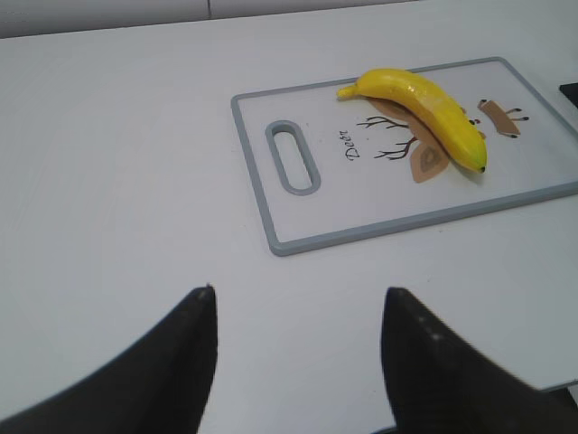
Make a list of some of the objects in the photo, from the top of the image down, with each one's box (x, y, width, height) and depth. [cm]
1. white cutting board: [232, 58, 346, 198], 43.4 cm
2. yellow banana: [338, 69, 149, 104], 46.6 cm

